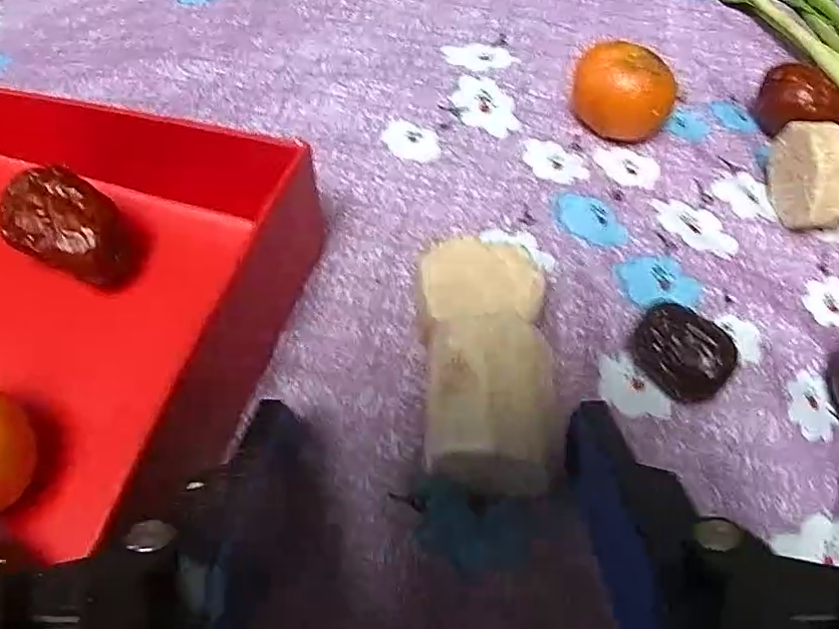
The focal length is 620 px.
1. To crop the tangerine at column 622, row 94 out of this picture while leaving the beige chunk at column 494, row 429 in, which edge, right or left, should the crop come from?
Right.
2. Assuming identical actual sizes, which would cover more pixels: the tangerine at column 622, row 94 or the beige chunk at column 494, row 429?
The beige chunk.
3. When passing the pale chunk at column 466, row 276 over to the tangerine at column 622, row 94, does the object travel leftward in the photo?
No.
